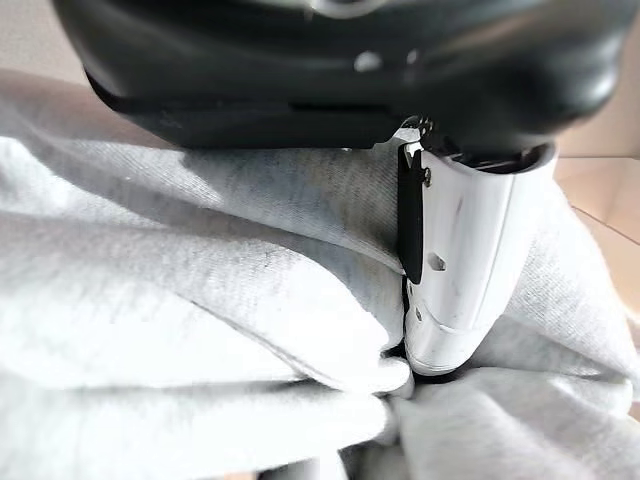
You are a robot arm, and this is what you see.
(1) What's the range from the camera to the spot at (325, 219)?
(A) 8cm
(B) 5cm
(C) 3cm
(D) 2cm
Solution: A
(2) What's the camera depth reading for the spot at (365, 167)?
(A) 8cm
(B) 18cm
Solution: A
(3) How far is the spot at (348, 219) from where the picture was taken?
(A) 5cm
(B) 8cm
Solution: B
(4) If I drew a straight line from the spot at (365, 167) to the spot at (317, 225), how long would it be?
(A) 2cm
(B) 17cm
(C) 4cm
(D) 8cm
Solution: A
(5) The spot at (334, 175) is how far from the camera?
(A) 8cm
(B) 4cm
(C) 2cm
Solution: A
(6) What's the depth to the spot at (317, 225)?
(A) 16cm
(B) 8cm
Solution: B
